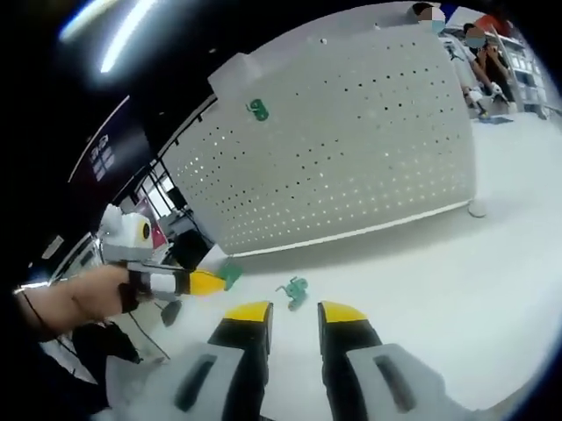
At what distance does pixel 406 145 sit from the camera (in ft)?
0.859

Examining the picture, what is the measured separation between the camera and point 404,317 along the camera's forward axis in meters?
0.189

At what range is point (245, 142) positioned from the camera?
0.344 metres

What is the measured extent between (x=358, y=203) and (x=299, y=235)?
16.0cm

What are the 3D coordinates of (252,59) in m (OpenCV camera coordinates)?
(-0.613, -2.382, 2.025)

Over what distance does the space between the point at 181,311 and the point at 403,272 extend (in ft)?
1.897

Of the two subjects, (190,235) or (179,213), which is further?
(179,213)

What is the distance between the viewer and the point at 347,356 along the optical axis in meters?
0.054

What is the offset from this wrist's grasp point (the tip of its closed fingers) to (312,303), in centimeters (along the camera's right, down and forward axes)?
(2.2, 9.6, 16.4)

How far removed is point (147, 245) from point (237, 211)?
0.874 ft

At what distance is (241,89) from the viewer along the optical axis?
28.2 cm

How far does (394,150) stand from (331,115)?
125 mm

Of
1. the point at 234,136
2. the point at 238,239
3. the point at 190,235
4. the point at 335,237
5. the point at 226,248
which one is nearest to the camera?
the point at 234,136

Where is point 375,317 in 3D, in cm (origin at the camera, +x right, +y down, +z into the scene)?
(11.7, 14.4, 21.5)

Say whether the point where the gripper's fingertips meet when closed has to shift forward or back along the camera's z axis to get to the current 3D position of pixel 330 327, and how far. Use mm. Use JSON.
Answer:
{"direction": "back", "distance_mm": 52}

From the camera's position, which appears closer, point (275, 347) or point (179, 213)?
point (275, 347)

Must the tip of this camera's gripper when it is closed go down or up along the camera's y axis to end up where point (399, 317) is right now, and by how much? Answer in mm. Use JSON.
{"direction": "down", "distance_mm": 83}

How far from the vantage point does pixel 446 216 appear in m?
0.283

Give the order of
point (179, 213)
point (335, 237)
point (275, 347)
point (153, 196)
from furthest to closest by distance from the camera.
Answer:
point (153, 196)
point (179, 213)
point (335, 237)
point (275, 347)

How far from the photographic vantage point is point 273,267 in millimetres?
433

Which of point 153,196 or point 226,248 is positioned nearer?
point 226,248

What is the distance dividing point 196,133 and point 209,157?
0.068 metres

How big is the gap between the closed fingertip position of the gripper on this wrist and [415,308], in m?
0.183

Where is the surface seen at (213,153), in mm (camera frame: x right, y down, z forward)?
(-179, -140, 378)

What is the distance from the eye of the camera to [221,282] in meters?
0.206

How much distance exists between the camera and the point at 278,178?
0.371 meters

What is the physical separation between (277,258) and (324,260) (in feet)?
0.443
